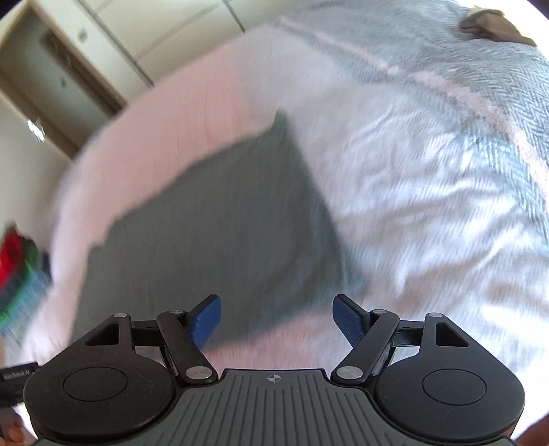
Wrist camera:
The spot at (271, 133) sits 28.8cm from the camera.
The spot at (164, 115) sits 57.7cm from the camera.
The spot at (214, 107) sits 45.0cm from the camera.
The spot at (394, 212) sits 16.9cm from the camera.
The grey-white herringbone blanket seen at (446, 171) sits 16.1cm from the camera.
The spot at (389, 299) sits 14.3cm from the camera.
